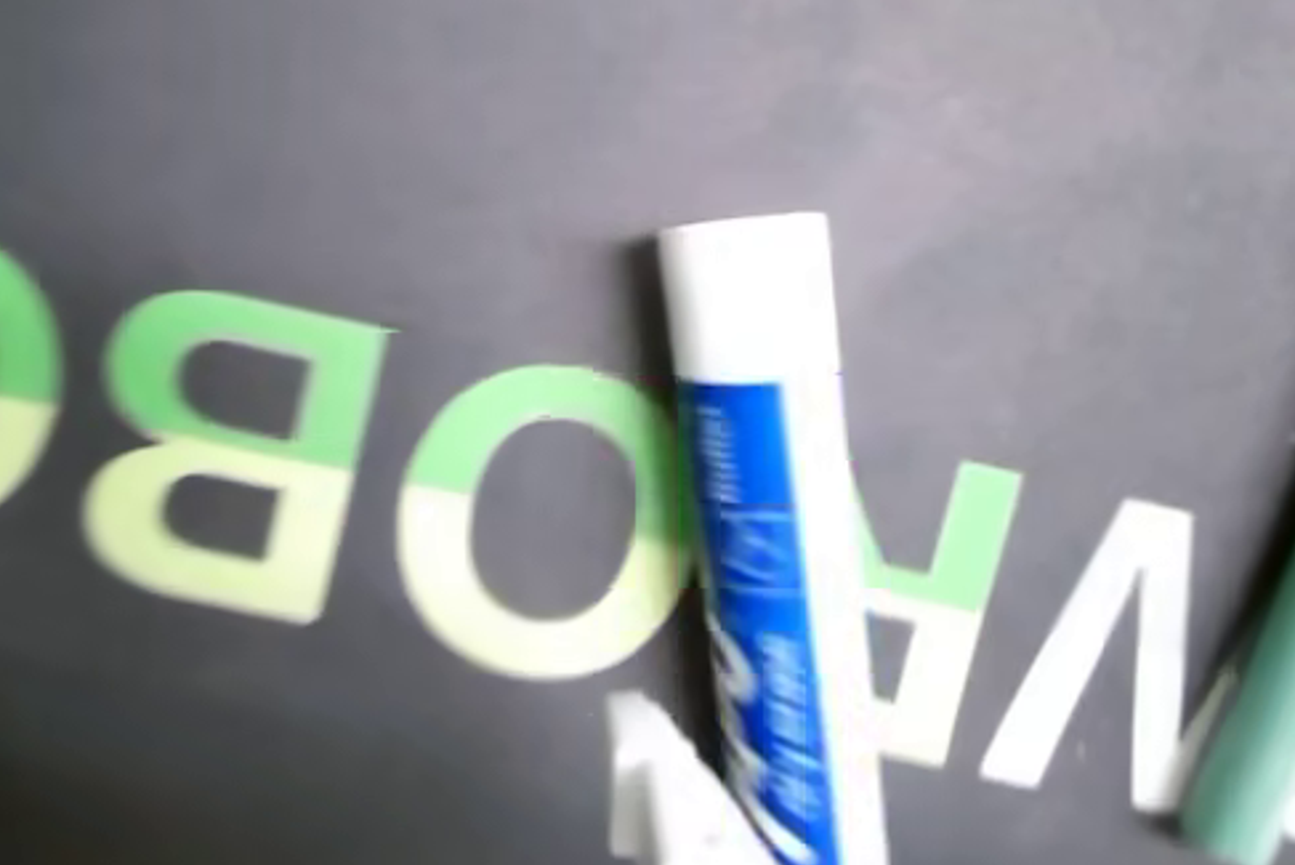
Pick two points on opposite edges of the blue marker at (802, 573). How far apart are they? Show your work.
True span ≈ 1.8 cm
Endpoints: (704, 584), (860, 568)
Span in the image = √((860 - 704)² + (584 - 568)²) = 157 px
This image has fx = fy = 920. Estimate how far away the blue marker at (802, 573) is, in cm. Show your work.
Depth = focal length × true span / span in the image = 920 × 1.8 / 157 = 10.5 cm
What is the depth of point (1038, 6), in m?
0.115
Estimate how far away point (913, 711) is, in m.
0.122
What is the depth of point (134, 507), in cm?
12.0
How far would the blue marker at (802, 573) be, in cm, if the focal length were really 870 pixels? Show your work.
Depth = focal length × true span / span in the image = 870 × 1.8 / 157 = 10.0 cm
